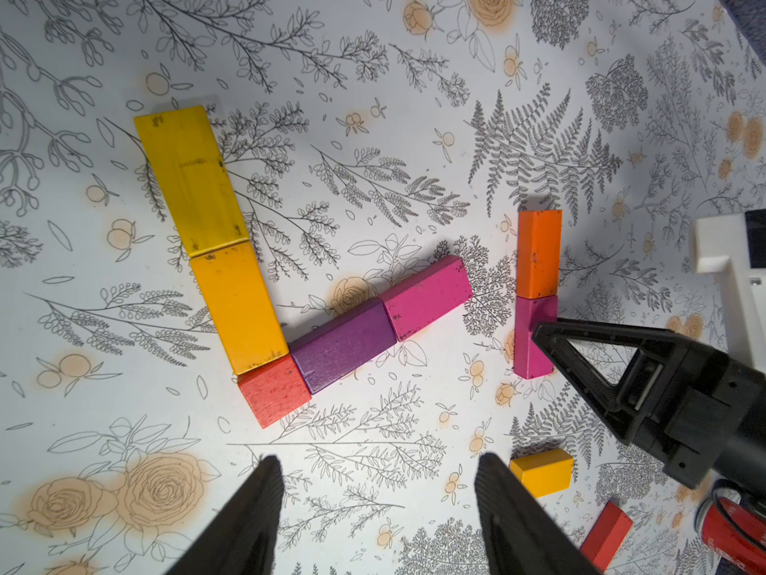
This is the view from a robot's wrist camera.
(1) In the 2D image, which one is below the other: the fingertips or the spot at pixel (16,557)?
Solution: the spot at pixel (16,557)
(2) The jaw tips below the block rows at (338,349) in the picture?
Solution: yes
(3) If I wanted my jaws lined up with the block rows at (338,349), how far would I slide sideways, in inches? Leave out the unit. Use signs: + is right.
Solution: -0.8
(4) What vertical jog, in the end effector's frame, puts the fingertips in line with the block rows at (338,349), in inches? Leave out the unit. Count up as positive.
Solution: -1.1
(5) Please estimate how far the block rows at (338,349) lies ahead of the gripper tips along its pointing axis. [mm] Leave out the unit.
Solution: 90
